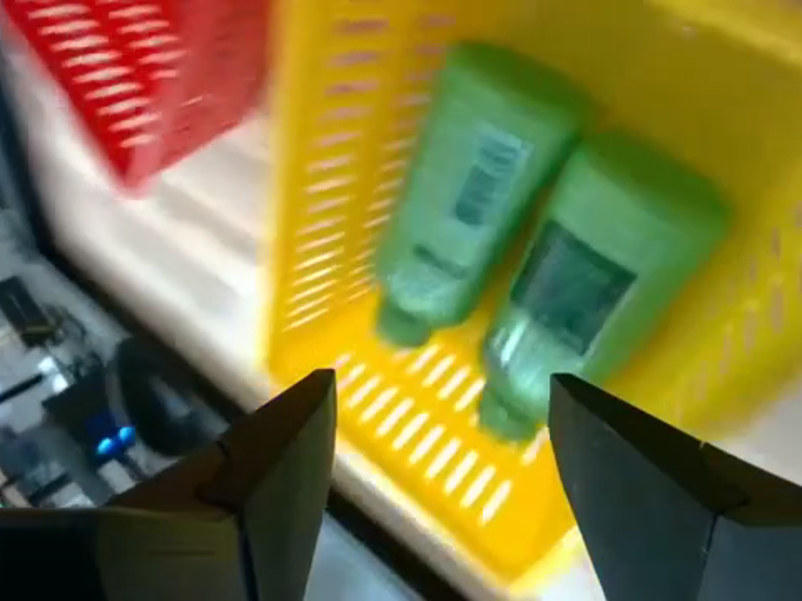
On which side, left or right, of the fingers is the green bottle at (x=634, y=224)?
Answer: Relative to my fingers, the green bottle at (x=634, y=224) is on my right.
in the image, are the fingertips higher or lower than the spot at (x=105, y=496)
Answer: In the image, the fingertips appear higher than the spot at (x=105, y=496).
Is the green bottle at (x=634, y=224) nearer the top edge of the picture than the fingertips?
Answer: Yes.
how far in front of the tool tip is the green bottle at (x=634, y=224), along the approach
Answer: To be level with the green bottle at (x=634, y=224), the gripper must still advance 1.5cm.
